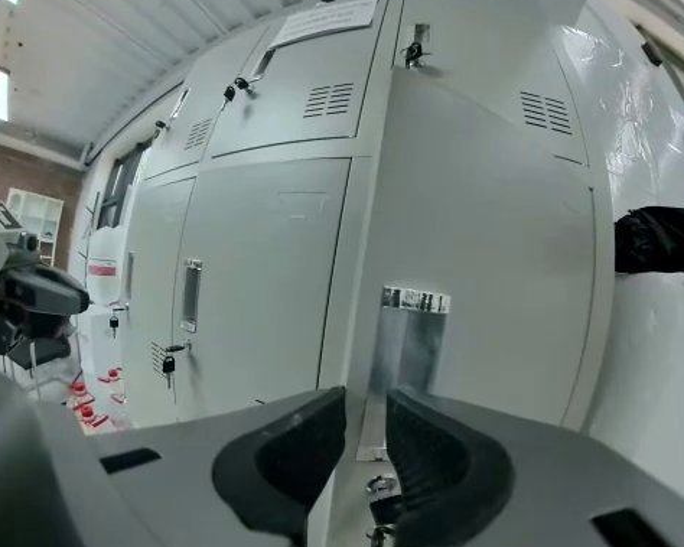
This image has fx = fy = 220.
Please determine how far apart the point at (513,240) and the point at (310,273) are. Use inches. 8.8
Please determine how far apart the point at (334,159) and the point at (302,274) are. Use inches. 5.8
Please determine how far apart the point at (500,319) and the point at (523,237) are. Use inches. 3.5
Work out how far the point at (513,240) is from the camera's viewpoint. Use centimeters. 18.4
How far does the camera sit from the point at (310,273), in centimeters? 25.1
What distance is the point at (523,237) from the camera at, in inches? 7.1
